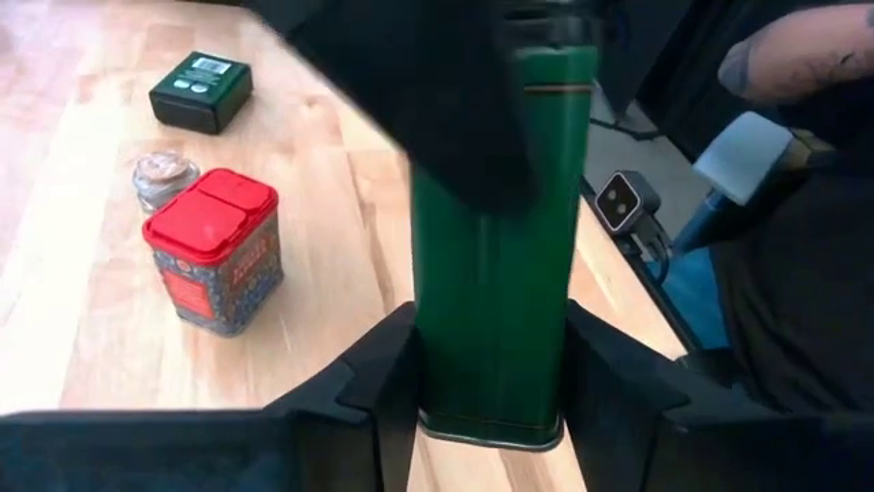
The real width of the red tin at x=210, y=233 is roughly 7.8 cm.
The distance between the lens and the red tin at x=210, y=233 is 23.1 cm.
